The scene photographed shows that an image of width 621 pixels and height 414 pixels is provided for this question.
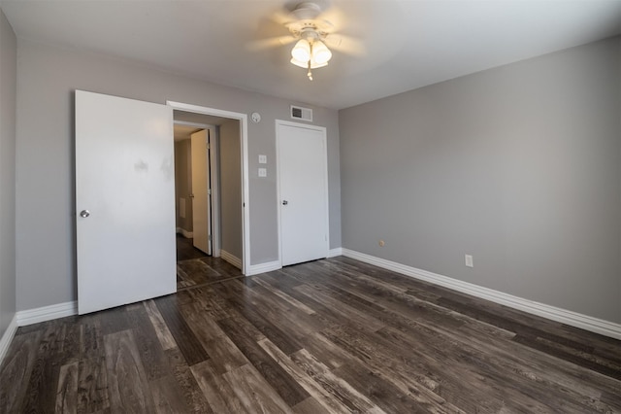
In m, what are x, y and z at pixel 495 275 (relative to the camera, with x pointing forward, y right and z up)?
(2.90, 1.90, -0.70)

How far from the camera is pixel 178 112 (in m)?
3.74

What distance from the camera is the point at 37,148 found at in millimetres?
2416

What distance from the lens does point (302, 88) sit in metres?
3.54

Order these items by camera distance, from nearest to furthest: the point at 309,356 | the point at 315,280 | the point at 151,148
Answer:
the point at 309,356 → the point at 151,148 → the point at 315,280

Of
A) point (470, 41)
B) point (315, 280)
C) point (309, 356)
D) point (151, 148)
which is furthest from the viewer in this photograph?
point (315, 280)

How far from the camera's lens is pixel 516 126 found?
2688mm

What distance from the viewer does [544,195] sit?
2.55 m

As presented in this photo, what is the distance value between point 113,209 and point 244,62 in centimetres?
189

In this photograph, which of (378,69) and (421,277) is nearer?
(378,69)

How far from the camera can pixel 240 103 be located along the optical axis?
3570 millimetres

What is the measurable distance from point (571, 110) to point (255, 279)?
3.59 m

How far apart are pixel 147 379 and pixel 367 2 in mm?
2795

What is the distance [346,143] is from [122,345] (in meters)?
3.73

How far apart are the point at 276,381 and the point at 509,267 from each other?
2478 millimetres

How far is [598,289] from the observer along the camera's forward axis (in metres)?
2.31

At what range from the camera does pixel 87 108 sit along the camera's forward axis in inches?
99.5

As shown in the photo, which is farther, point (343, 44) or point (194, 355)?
point (343, 44)

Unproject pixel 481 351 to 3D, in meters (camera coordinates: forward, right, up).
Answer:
(2.04, 1.24, -1.04)

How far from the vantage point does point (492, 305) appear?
9.21 feet

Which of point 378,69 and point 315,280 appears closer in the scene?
point 378,69

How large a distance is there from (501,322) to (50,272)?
13.1 ft

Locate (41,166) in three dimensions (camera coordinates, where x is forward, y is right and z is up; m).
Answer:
(2.44, -2.33, 0.35)
